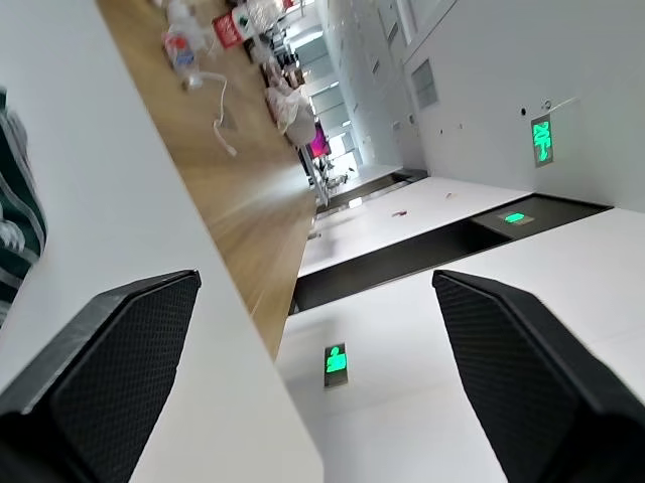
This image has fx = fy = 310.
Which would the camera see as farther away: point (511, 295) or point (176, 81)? point (176, 81)
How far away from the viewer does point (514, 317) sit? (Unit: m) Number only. 0.064
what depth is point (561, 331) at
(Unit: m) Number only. 0.060
